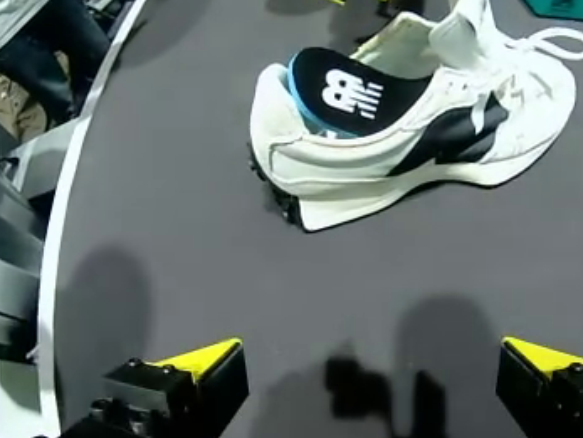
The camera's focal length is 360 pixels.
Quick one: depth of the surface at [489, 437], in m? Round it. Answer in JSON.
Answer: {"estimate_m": 0.19}
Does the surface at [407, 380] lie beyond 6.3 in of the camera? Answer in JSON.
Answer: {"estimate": true}
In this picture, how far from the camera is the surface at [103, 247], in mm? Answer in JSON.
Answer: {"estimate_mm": 330}
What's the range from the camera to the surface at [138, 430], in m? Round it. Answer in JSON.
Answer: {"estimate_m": 0.06}
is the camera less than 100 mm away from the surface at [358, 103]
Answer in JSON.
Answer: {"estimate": false}
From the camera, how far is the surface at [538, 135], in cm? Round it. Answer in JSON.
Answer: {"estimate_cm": 23}
